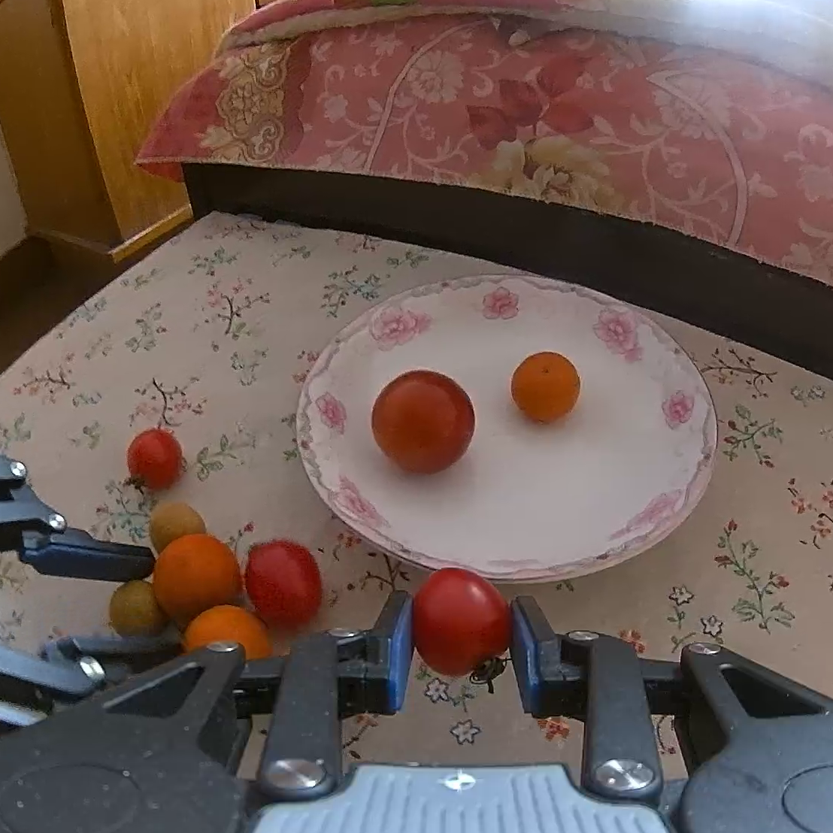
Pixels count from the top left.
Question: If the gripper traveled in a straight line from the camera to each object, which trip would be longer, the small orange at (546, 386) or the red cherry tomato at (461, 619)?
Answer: the small orange

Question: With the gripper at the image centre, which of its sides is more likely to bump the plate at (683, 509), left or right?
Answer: right

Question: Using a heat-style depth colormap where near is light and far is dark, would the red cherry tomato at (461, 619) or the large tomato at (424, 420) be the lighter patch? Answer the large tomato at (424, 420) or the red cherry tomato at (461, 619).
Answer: the red cherry tomato

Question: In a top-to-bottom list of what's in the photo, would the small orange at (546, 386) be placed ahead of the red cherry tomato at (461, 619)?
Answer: yes

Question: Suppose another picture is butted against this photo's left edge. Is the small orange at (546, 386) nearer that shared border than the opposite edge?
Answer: no

